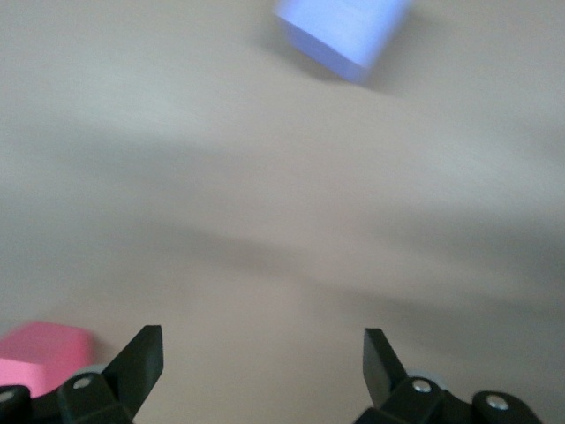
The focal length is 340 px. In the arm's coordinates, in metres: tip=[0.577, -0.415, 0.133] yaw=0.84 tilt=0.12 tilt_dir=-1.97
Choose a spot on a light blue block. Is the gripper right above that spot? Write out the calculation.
Light blue block: pixel (344, 34)
Where the gripper would land: (291, 266)
Error right in the image ≈ 0.043 m
Error up in the image ≈ 0.163 m
Image right, in the arm's axes = (cos(yaw), sin(yaw)) = (cos(0.84), sin(0.84)) = (0.667, 0.745)
Image up, in the arm's axes = (-sin(yaw), cos(yaw)) = (-0.745, 0.667)
Move = error right * image right + error up * image up = 0.043 * (0.667, 0.745) + 0.163 * (-0.745, 0.667) = (-0.093, 0.141) m
Goal = tip + move = (0.577, -0.415) + (-0.093, 0.141) = (0.484, -0.274) m
Distance to move = sqrt((-0.093)^2 + 0.141^2) = 0.169 m
Lined up (within 0.02 m)? 0.169 >= 0.02, so no
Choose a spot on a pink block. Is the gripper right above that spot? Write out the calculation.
Pink block: pixel (41, 353)
Where the gripper would land: (291, 266)
Error right in the image ≈ -0.216 m
Error up in the image ≈ -0.070 m
Image right, in the arm's axes = (cos(yaw), sin(yaw)) = (cos(0.84), sin(0.84)) = (0.667, 0.745)
Image up, in the arm's axes = (-sin(yaw), cos(yaw)) = (-0.745, 0.667)
Move = error right * image right + error up * image up = -0.216 * (0.667, 0.745) + (-0.070) * (-0.745, 0.667) = (-0.092, -0.208) m
Goal = tip + move = (0.577, -0.415) + (-0.092, -0.208) = (0.485, -0.623) m
Distance to move = sqrt((-0.092)^2 + (-0.208)^2) = 0.227 m
Lined up (within 0.02 m)? 0.227 >= 0.02, so no
